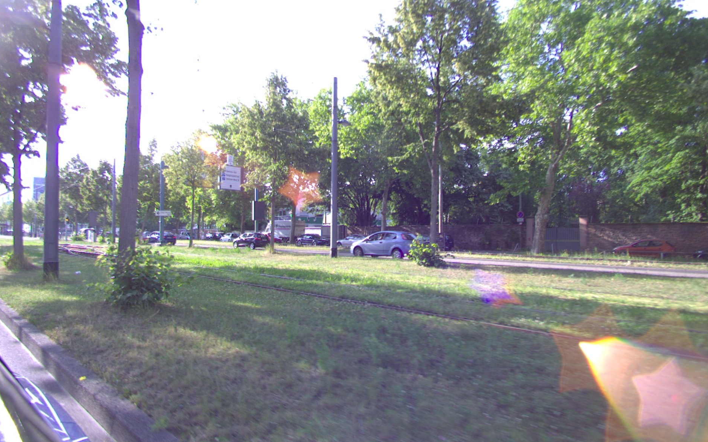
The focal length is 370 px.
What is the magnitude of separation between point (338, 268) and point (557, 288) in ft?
22.6

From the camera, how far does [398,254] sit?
1868 centimetres

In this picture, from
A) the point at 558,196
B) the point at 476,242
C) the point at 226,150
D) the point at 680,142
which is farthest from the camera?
the point at 558,196

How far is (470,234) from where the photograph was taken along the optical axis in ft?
128

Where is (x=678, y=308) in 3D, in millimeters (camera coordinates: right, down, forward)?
(5787, 1526, 6810)

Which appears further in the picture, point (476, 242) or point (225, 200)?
point (225, 200)

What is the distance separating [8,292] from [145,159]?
2912 cm

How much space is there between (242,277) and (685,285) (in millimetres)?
11850

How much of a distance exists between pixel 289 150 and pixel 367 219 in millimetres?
34064

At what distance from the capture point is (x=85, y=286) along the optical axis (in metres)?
8.76

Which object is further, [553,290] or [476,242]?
[476,242]

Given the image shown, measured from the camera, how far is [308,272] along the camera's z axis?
38.0ft

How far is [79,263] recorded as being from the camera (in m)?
15.5

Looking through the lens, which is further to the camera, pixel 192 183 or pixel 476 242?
pixel 476 242

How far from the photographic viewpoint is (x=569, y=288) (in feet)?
31.0

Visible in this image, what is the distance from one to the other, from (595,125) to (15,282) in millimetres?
19956

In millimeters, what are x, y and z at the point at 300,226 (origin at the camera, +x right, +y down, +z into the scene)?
(-8232, 895, 57722)

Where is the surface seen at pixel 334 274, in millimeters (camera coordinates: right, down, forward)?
(-620, 1620, 11672)

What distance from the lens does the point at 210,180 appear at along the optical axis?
28.8 meters

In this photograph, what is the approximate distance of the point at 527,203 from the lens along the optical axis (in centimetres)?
4456

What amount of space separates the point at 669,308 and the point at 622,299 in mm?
1262

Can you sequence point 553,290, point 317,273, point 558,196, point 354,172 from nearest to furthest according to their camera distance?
point 553,290
point 317,273
point 354,172
point 558,196

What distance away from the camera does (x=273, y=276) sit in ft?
36.8
